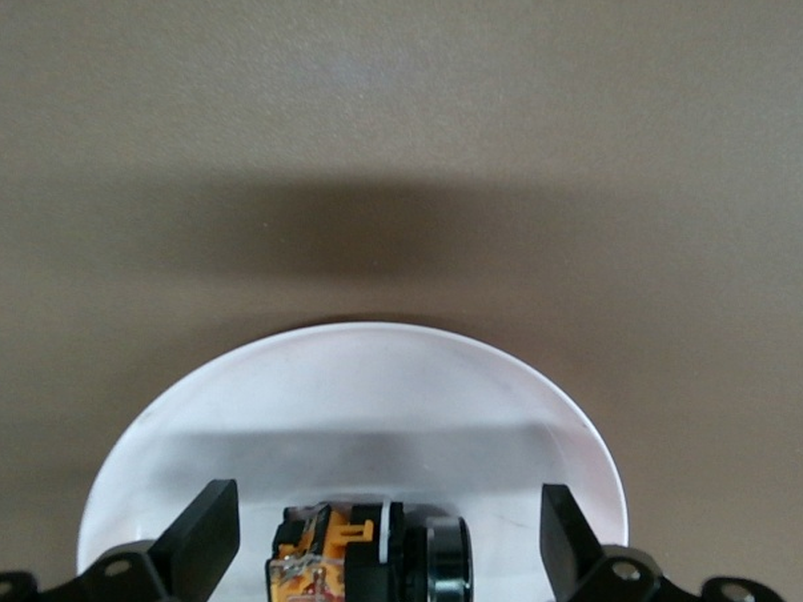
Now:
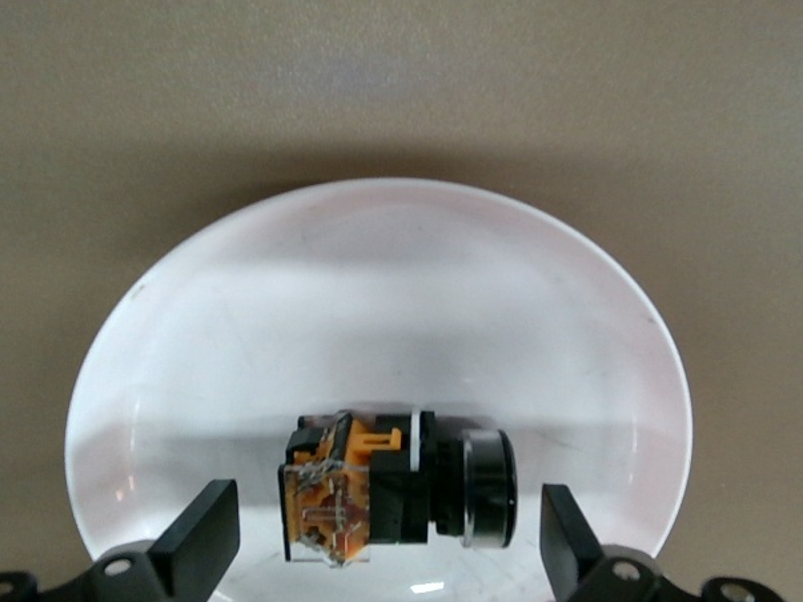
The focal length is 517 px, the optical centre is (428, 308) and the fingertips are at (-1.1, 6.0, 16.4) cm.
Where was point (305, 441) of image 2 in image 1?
[289, 535]
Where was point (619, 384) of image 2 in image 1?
[564, 471]
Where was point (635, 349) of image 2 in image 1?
[576, 442]
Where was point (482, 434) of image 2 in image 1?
[444, 521]
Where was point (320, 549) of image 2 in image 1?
out of view
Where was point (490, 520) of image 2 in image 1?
out of view
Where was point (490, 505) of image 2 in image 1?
[449, 589]
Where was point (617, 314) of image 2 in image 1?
[558, 416]
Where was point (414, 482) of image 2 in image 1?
[384, 568]
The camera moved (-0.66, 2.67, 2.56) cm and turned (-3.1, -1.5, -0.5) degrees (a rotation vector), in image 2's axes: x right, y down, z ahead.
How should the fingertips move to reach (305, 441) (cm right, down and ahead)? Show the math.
Same point in image 1: (289, 535)
Lens distortion: small
With the camera's turn undone = (289, 535) rotated by (3.1, 1.5, 0.5) degrees = (304, 500)
Parallax in y = 500 − 441 = 59 px
Pixels from centre = 500 − 308 = 192 px
Depth = (focal length × move down − pixels from centre × move ahead) / parallax = (517 × 2.67 − 192 × 2.56) / 59 = (1380.39 − 491.52) / 59 = 888.87 / 59 = 15.1 cm
Right of the camera = (x − centre x) × depth / focal length = (305 − 428) × 15.1 / 517 = -3.6 cm
Down from the camera = (y − centre y) × depth / focal length = (441 − 308) × 15.1 / 517 = 3.9 cm
From the fingertips = (right, down, depth) − fingertips = (-3.6, 3.9, 15.1) − (-1.1, 6.0, 16.4) = (-2.5, -2.1, -1.3) cm
Between the fingers? no
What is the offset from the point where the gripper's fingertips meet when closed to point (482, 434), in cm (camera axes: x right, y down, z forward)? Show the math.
Same point in image 1: (444, 521)
Lens distortion: small
With the camera's turn undone = (444, 521) rotated by (3.1, 1.5, 0.5) degrees = (455, 489)
Parallax in y = 489 − 434 = 55 px
Pixels from centre = 489 − 308 = 181 px
Depth = (focal length × move down − pixels from centre × move ahead) / parallax = (517 × 2.67 − 181 × 2.56) / 55 = (1380.39 − 463.36) / 55 = 917.03 / 55 = 16.7 cm
Right of the camera = (x − centre x) × depth / focal length = (482 − 428) × 16.7 / 517 = 1.7 cm
Down from the camera = (y − centre y) × depth / focal length = (434 − 308) × 16.7 / 517 = 4.1 cm
From the fingertips = (right, down, depth) − fingertips = (1.7, 4.1, 16.7) − (-1.1, 6.0, 16.4) = (2.8, -1.9, 0.3) cm
Between the fingers? maybe
